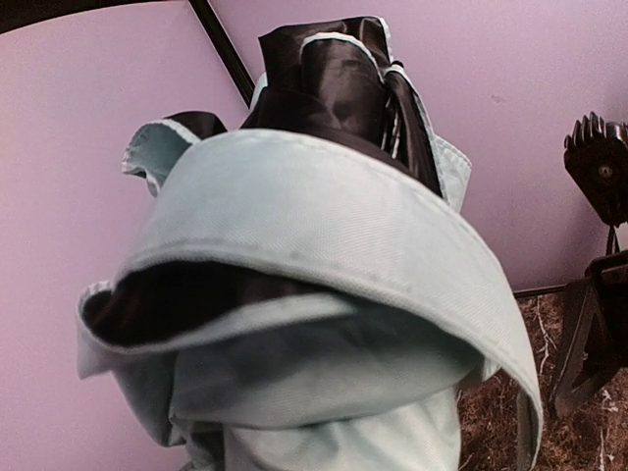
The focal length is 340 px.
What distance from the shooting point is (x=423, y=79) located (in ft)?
1.862

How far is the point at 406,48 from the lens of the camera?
549 millimetres

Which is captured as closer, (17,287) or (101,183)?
(17,287)

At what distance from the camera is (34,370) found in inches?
14.15

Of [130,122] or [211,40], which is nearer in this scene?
[130,122]

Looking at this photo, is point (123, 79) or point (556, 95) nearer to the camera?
point (556, 95)

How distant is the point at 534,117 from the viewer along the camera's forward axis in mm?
486

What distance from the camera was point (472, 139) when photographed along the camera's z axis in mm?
577

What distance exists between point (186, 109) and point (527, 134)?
26.75 inches

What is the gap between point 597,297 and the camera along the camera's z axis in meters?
0.134

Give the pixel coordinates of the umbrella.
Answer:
[324, 255]

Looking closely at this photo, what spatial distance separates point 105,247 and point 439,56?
0.674 meters

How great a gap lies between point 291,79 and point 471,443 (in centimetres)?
53.5

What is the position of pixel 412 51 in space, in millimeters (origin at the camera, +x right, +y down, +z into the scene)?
(201, -348, 546)

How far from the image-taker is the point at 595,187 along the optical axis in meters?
0.123

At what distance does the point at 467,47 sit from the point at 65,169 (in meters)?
0.720

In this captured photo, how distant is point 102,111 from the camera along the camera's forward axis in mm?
504

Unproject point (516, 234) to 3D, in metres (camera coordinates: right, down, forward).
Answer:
(0.444, -0.006, 0.615)
